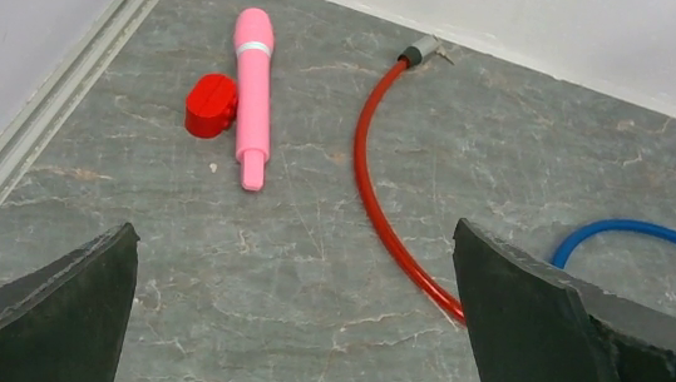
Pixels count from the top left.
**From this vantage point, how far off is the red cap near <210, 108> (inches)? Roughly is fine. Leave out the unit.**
20

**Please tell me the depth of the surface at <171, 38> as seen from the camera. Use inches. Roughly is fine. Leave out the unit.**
24

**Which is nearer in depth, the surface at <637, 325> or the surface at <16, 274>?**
surface at <637, 325>

